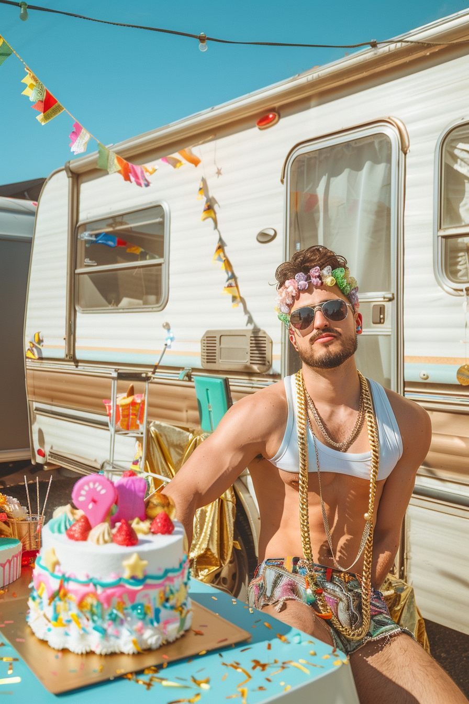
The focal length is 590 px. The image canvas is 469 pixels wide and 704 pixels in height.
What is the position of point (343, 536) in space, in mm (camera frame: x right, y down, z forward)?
(434, 732, 2346)

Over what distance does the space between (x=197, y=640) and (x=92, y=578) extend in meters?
0.30

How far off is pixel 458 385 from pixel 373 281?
0.80m

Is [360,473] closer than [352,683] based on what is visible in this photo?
No

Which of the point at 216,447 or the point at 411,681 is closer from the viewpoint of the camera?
the point at 411,681

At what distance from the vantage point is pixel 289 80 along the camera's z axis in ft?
11.6

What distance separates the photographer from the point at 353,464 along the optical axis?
2291mm

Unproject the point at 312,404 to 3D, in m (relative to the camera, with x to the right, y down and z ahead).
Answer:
(0.32, 0.22, 2.43)

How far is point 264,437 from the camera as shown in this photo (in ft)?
7.54

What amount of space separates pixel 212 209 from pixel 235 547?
2.26m

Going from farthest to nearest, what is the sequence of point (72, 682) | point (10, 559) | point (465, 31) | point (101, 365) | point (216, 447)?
1. point (101, 365)
2. point (465, 31)
3. point (216, 447)
4. point (10, 559)
5. point (72, 682)

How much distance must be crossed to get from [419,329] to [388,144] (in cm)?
103

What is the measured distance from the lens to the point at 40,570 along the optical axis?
142cm

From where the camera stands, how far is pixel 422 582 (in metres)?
2.93

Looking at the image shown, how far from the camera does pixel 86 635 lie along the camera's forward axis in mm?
1336

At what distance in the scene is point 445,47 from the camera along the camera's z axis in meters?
2.91

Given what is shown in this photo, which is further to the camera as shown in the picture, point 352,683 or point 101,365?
point 101,365

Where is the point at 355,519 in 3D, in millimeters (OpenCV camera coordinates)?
(483, 667, 2350)

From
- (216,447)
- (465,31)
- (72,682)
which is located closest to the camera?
(72,682)

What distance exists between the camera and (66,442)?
5.50 meters

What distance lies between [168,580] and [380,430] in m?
1.25

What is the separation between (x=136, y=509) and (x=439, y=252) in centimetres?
210

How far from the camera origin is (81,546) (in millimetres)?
1353
